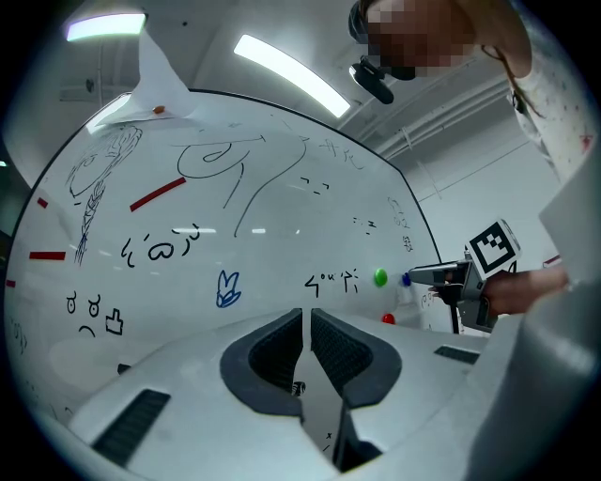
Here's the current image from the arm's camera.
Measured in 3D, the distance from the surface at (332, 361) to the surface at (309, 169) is 29 centimetres.
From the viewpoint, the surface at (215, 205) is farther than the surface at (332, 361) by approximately 8 centimetres.
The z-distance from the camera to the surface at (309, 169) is 26 centimetres.
